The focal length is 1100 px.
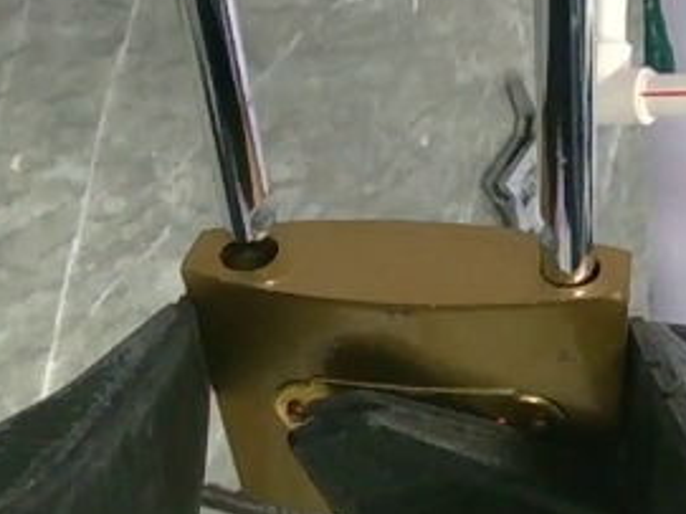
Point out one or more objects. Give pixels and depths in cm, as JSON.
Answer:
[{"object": "brass padlock", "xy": [403, 317], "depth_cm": 13.3}]

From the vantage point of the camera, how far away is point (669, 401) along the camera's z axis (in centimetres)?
11.0

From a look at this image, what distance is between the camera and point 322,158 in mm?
485

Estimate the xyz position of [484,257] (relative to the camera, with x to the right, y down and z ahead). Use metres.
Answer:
(0.018, 0.000, 0.136)

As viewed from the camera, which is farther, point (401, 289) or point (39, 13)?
point (39, 13)

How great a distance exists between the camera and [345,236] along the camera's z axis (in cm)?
14.3

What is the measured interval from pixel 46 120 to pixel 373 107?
0.571 feet

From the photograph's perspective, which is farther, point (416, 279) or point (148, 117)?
point (148, 117)

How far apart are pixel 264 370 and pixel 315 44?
0.350m

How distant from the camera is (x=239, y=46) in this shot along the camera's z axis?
125 mm

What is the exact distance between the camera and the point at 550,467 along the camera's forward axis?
0.457 ft

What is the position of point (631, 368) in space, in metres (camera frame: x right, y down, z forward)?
(0.036, 0.014, 0.133)

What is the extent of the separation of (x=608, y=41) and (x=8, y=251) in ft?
1.280

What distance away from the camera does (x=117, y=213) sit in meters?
0.404

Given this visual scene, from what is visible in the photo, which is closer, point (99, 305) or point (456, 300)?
point (456, 300)

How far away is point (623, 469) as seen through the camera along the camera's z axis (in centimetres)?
13.9

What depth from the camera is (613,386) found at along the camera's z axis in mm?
135
